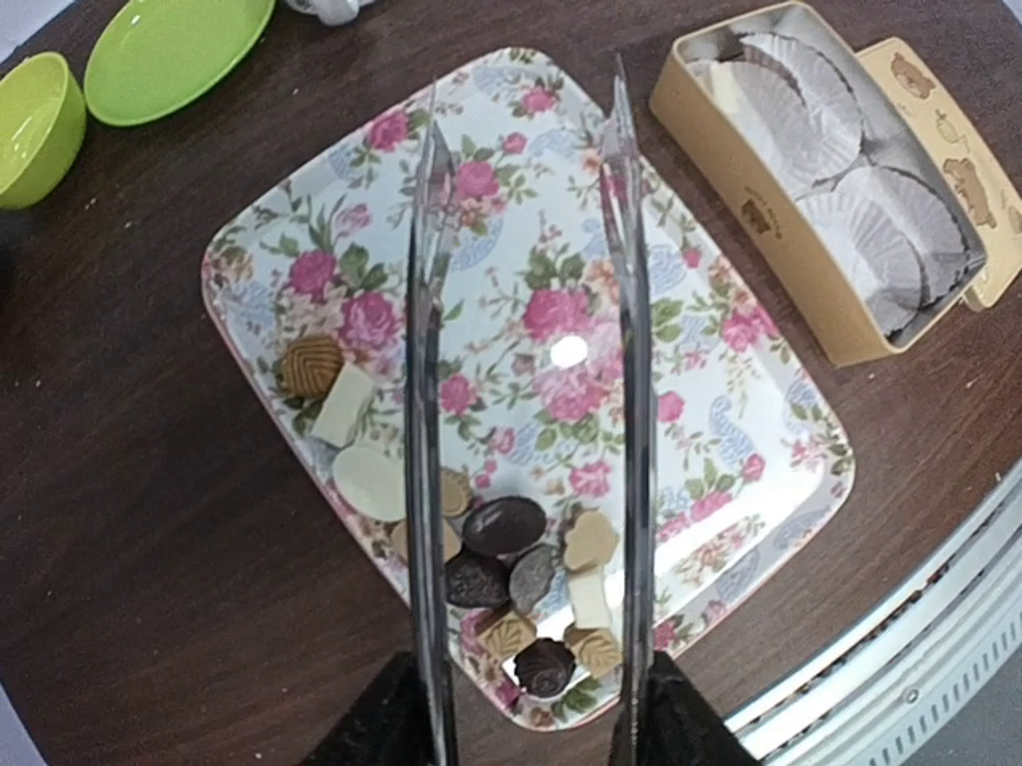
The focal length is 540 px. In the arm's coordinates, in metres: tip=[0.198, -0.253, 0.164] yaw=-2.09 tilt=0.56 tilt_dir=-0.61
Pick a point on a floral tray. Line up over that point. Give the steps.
Floral tray: at (754, 450)
Going straight down, the gripper lands at: (512, 559)
Error right in the picture ≈ 0.119 m
Error up in the picture ≈ 0.047 m
Picture right, in the arm's axes = (cos(yaw), sin(yaw)) = (cos(-2.09), sin(-2.09)) = (-0.496, -0.868)
Picture up, in the arm's axes = (-sin(yaw), cos(yaw)) = (0.868, -0.496)
Move = error right × picture right + error up × picture up = 0.119 × (-0.496, -0.868) + 0.047 × (0.868, -0.496) = (-0.018, -0.127) m
New position = tip + move = (0.198, -0.253) + (-0.018, -0.127) = (0.180, -0.380) m
Distance to move = √((-0.018)² + (-0.127)²) = 0.128 m
Already lined up (within 0.02 m)? 0.128 ≥ 0.02, so no
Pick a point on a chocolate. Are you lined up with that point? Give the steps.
Chocolate: at (505, 525)
Going straight down, the gripper lands at: (512, 559)
Error right in the picture ≈ -0.004 m
Error up in the picture ≈ 0.016 m
Picture right, in the arm's axes = (cos(yaw), sin(yaw)) = (cos(-2.09), sin(-2.09)) = (-0.496, -0.868)
Picture up, in the arm's axes = (-sin(yaw), cos(yaw)) = (0.868, -0.496)
Move = error right × picture right + error up × picture up = -0.004 × (-0.496, -0.868) + 0.016 × (0.868, -0.496) = (0.016, -0.004) m
New position = tip + move = (0.198, -0.253) + (0.016, -0.004) = (0.214, -0.257) m
Distance to move = √(0.016² + (-0.004)²) = 0.016 m
Lined up (within 0.02 m)? 0.016 < 0.02, so yes
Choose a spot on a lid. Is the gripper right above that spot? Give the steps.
Lid: at (949, 118)
Going straight down, the gripper lands at: (512, 559)
Error right in the picture ≈ 0.311 m
Error up in the picture ≈ 0.276 m
Picture right, in the arm's axes = (cos(yaw), sin(yaw)) = (cos(-2.09), sin(-2.09)) = (-0.496, -0.868)
Picture up, in the arm's axes = (-sin(yaw), cos(yaw)) = (0.868, -0.496)
Move = error right × picture right + error up × picture up = 0.311 × (-0.496, -0.868) + 0.276 × (0.868, -0.496) = (0.085, -0.407) m
New position = tip + move = (0.198, -0.253) + (0.085, -0.407) = (0.283, -0.660) m
Distance to move = √(0.085² + (-0.407)²) = 0.416 m
Lined up (within 0.02 m)? 0.416 ≥ 0.02, so no
